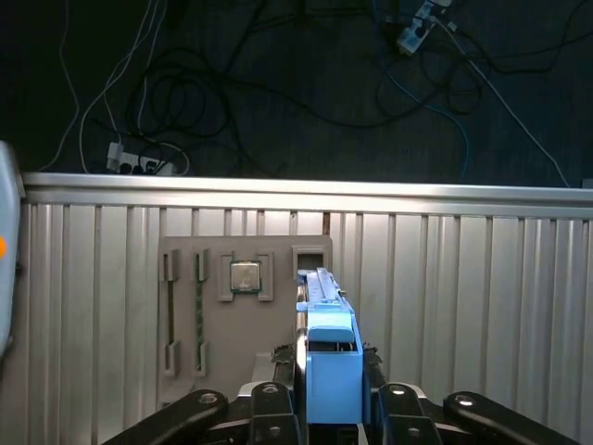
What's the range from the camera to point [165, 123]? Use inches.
Point [165, 123] sits about 50.2 in away.
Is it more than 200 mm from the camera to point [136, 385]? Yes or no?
yes
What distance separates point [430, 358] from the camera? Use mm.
446 mm from the camera.
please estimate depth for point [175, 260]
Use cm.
Close to 42.5 cm.
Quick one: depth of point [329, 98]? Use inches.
It's about 49.5 in away.
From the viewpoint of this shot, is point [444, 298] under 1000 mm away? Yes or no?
yes
